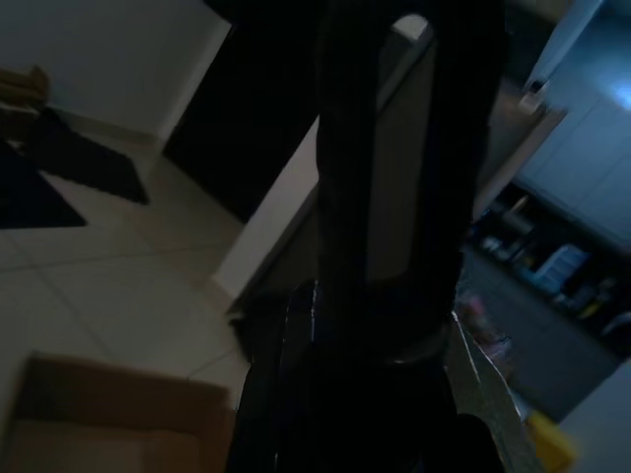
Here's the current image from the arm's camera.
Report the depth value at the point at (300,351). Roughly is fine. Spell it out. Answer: Seven centimetres
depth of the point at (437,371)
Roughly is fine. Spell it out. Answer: Seven centimetres
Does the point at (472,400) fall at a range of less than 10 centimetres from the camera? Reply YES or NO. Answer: YES
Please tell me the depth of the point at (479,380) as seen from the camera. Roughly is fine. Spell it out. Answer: Six centimetres
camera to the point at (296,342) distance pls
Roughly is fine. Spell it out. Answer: Seven centimetres
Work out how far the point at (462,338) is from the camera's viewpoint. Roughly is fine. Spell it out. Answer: Seven centimetres
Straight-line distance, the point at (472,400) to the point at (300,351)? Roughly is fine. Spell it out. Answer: Three centimetres
